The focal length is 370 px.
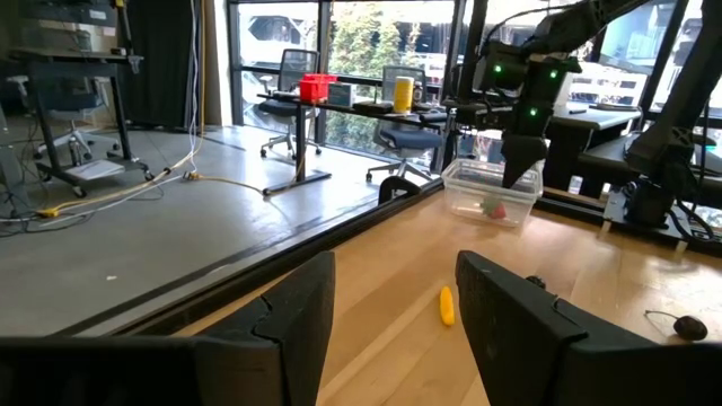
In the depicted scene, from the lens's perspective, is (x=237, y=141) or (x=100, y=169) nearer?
(x=100, y=169)

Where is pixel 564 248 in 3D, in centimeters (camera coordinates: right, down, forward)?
(31.4, 6.5, 57.0)

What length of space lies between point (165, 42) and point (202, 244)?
10.497 feet

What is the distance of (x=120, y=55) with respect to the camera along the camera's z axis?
2.615 metres

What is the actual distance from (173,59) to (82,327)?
3701 millimetres

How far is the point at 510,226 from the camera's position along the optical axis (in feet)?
2.050

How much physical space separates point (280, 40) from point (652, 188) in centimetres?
435.5

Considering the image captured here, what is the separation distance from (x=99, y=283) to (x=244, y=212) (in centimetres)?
103.1

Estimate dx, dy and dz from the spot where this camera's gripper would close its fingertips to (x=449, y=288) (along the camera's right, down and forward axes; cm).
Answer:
(9.3, 8.0, 33.4)

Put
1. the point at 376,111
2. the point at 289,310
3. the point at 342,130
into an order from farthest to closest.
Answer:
the point at 342,130 → the point at 376,111 → the point at 289,310

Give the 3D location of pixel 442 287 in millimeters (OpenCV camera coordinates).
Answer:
(95, 97, 443)

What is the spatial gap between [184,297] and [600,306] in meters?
0.466

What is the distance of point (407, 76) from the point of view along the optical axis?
3025 mm

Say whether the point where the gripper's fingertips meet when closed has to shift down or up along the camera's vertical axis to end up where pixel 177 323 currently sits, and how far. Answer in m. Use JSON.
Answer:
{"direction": "down", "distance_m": 0.088}

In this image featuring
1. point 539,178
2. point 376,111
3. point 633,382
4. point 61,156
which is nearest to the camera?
point 633,382

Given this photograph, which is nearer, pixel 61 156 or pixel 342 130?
pixel 61 156

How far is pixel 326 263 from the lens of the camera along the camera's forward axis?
0.316ft

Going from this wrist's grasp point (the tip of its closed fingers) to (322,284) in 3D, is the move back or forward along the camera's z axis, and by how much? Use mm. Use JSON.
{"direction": "back", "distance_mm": 24}

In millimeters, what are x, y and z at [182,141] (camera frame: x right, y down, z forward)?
(-2109, -759, 4204)

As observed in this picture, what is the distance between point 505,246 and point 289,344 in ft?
1.790

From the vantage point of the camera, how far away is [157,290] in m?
1.719

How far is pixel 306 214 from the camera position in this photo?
268.4 centimetres

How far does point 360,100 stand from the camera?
246.7 centimetres

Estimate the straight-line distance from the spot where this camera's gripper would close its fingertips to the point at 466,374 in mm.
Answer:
261

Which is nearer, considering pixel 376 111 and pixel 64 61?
pixel 376 111

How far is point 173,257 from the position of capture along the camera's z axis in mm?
2000

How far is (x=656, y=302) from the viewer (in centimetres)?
45.0
